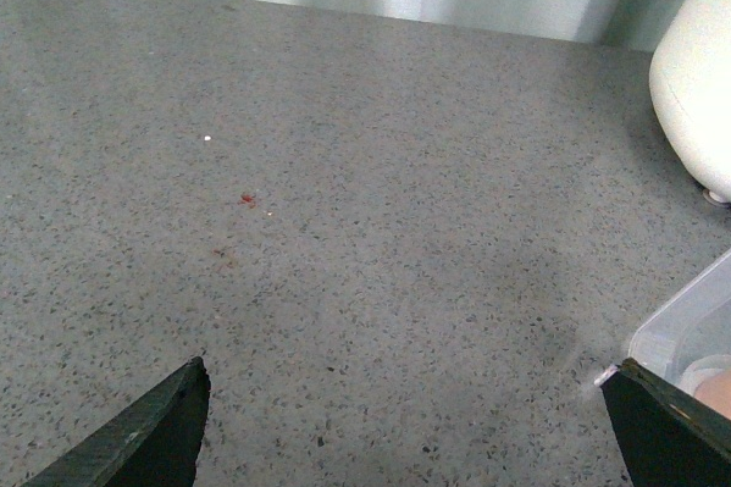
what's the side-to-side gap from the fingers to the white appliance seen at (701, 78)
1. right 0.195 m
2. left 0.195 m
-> 1
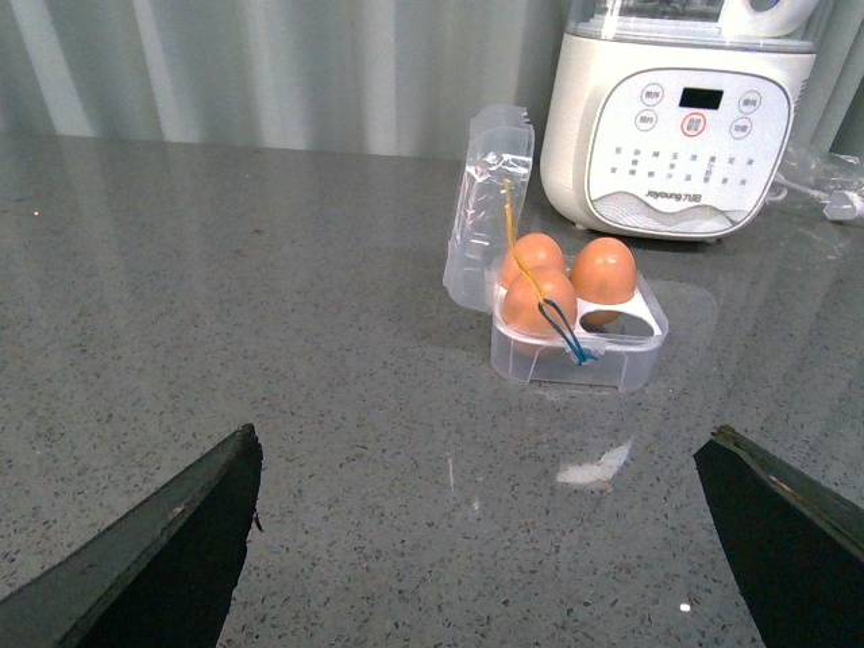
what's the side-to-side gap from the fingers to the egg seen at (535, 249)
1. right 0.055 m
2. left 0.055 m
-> 1
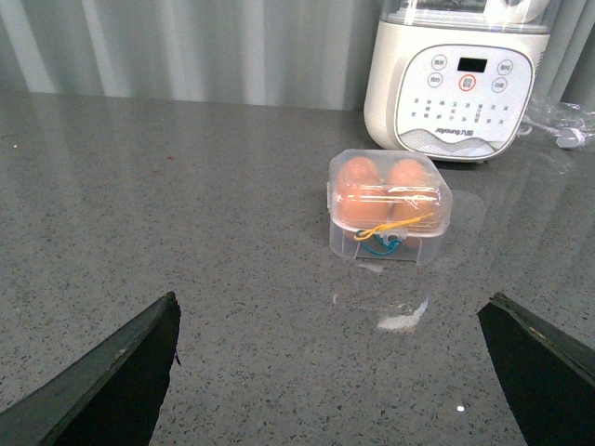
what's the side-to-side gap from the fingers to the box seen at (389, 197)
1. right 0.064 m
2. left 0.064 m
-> 1
